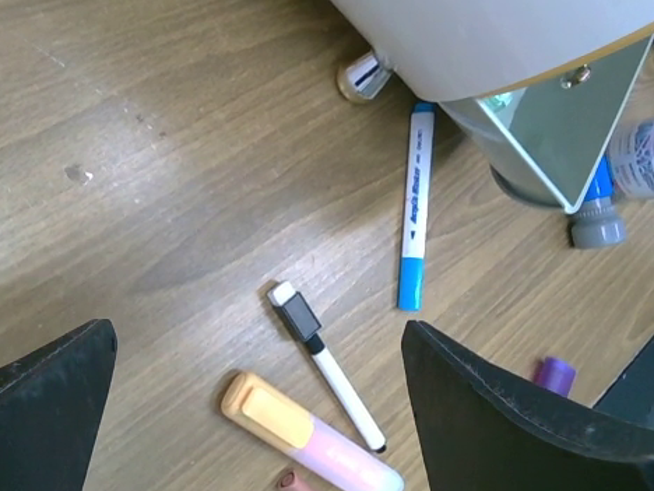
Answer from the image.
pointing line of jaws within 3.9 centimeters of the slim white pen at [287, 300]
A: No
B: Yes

A

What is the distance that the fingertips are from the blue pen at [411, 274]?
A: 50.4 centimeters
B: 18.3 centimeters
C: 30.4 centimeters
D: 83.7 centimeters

B

